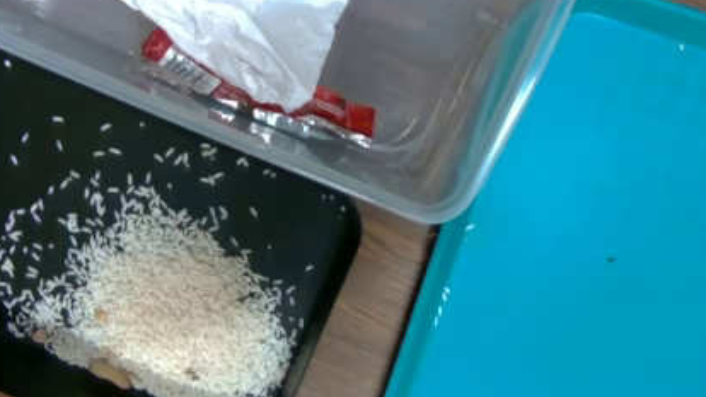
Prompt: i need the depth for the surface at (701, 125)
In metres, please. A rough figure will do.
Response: 0.32m

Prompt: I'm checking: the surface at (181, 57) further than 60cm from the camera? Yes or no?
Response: no

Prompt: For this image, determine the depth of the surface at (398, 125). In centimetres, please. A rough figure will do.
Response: 33cm

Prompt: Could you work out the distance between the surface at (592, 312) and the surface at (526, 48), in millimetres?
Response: 189mm

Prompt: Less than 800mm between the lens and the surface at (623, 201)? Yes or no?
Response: yes

